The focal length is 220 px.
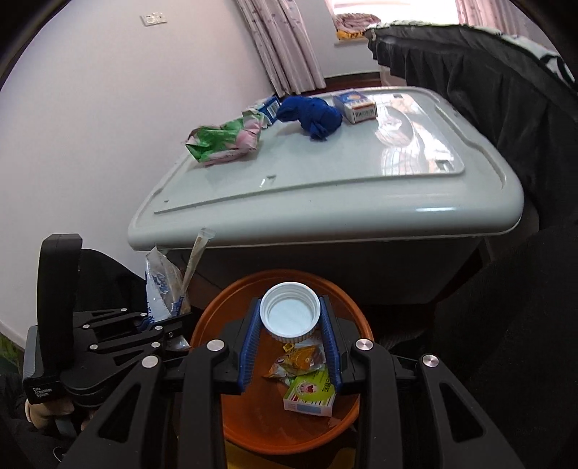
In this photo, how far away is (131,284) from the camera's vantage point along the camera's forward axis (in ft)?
0.815

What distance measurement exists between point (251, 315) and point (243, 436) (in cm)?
20.9

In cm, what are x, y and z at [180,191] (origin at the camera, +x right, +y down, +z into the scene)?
(-21.2, -11.3, 37.5)

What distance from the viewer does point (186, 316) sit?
182 mm

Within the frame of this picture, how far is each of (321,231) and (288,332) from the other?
0.396 feet

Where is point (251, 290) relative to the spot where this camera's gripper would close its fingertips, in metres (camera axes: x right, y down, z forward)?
(-0.059, 0.022, 0.190)

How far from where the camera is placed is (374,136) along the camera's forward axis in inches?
11.18

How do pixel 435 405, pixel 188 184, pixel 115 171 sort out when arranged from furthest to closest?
pixel 115 171
pixel 188 184
pixel 435 405

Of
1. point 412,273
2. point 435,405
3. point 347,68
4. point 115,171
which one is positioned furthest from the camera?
point 347,68

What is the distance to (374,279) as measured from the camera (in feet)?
1.126

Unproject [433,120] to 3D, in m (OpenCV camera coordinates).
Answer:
(0.244, -0.223, 0.275)

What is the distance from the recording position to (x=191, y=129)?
33.36 inches

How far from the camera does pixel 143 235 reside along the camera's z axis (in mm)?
323

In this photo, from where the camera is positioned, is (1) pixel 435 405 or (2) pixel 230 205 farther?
(2) pixel 230 205

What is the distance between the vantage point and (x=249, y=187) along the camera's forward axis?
294mm

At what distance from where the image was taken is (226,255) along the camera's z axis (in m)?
0.345

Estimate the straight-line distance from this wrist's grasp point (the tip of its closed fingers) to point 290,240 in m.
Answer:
0.108

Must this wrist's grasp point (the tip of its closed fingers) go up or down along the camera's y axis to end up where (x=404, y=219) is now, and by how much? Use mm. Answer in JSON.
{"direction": "up", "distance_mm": 64}

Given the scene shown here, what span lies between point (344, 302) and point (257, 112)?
40.1cm

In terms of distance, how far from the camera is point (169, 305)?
0.185 metres

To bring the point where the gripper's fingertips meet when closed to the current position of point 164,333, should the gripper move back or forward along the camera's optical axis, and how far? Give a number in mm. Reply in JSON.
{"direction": "forward", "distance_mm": 23}

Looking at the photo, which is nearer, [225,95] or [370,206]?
[370,206]

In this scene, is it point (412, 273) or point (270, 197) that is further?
point (412, 273)

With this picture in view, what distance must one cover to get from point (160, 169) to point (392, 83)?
1.296 meters

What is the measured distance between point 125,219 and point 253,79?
4.954 ft

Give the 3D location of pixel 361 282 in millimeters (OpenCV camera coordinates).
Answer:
(119, 55, 363)

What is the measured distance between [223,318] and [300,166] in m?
0.245
